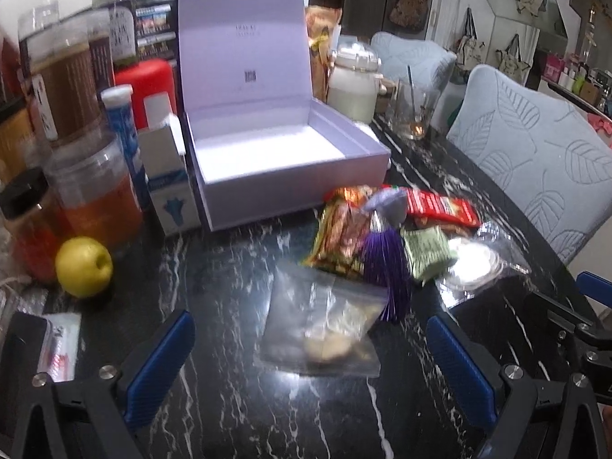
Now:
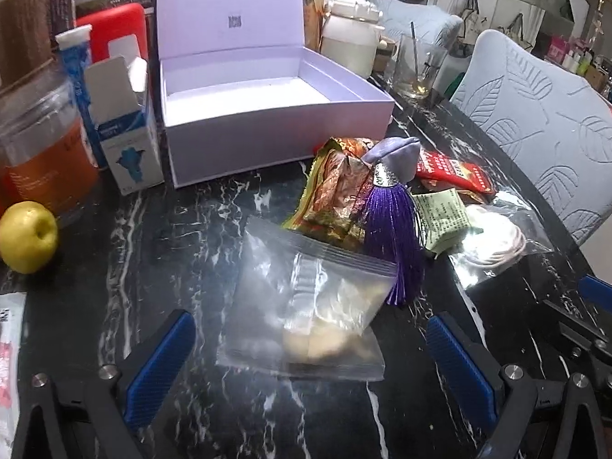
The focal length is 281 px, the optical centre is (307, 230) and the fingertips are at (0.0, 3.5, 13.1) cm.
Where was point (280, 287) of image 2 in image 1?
[302, 308]
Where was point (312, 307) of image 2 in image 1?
[325, 321]
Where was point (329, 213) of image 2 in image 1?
[337, 252]
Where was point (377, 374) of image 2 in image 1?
[374, 372]
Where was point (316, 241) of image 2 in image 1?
[327, 273]
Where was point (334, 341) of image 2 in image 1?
[341, 346]
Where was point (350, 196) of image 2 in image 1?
[353, 239]
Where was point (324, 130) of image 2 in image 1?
[332, 181]
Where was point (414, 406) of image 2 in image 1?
[405, 398]
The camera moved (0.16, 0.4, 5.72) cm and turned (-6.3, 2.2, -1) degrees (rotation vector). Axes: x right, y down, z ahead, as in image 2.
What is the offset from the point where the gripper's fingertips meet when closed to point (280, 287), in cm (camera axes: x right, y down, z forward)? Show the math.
In image 1: (302, 308)
Lens distortion: too large to triangulate
Depth by eye: about 13.3 cm
Right of the camera = (x - centre x) * depth / focal length = (280 - 307) * 13.3 / 281 = -1.3 cm
Down from the camera = (y - centre y) * depth / focal length = (287 - 230) * 13.3 / 281 = 2.7 cm
From the fingertips = (right, down, depth) - fingertips = (-1.3, 2.7, 13.3) - (0.0, 3.5, 13.1) = (-1.3, -0.8, 0.2) cm
Would the fingertips close on that exact spot? yes
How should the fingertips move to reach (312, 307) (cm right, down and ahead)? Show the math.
In image 1: (325, 321)
Lens distortion: too large to triangulate
Depth by eye: about 13.2 cm
Right of the camera = (x - centre x) * depth / focal length = (312 - 307) * 13.2 / 281 = 0.2 cm
Down from the camera = (y - centre y) * depth / focal length = (307 - 230) * 13.2 / 281 = 3.6 cm
From the fingertips = (right, down, depth) - fingertips = (0.2, 3.6, 13.2) - (0.0, 3.5, 13.1) = (0.2, 0.1, 0.1) cm
Would the fingertips close on that exact spot? yes
